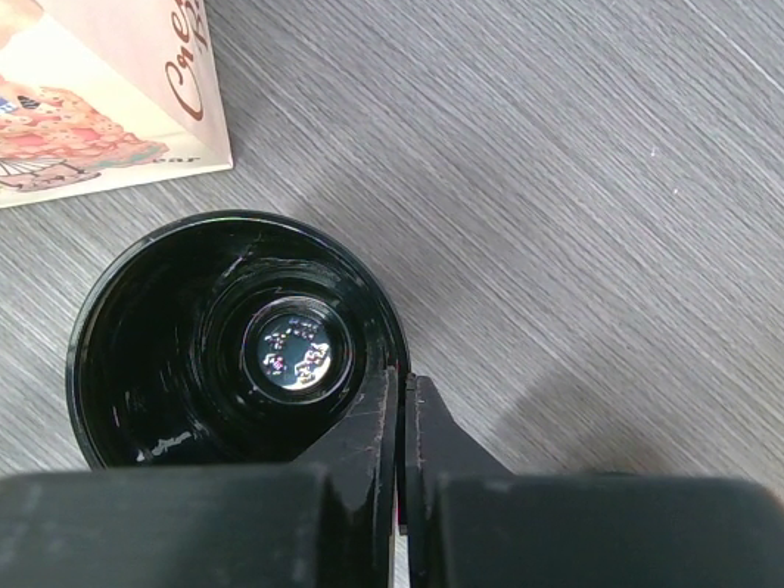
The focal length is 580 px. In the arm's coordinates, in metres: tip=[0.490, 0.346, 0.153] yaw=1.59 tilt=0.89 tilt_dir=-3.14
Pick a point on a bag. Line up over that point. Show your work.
Bag: at (80, 90)
Spot straight below the gripper: (401, 361)
Offset right in the image ≈ -0.098 m
Offset up in the image ≈ 0.086 m
Image right, in the arm's axes = (cos(yaw), sin(yaw)) = (cos(1.59), sin(1.59)) = (-0.019, 1.000)
Image up, in the arm's axes = (-sin(yaw), cos(yaw)) = (-1.000, -0.019)
Move = offset right × image right + offset up × image up = -0.098 × (-0.019, 1.000) + 0.086 × (-1.000, -0.019) = (-0.084, -0.100) m
New position = tip + move = (0.490, 0.346) + (-0.084, -0.100) = (0.406, 0.246) m
Length of the move = √((-0.084)² + (-0.100)²) = 0.131 m
Lined up already (within 0.02 m)? 0.131 ≥ 0.02, so no
